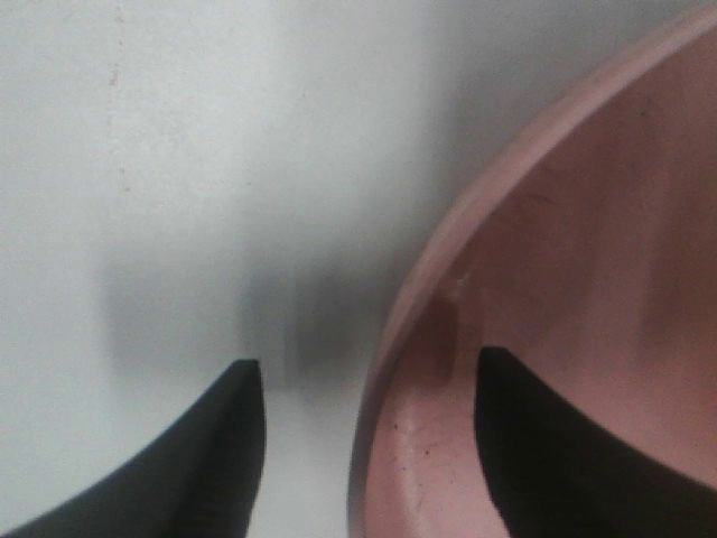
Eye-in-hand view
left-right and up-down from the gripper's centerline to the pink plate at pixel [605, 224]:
Right 5.2 cm; up 3.4 cm.
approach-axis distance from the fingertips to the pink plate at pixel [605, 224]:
1.1 cm.
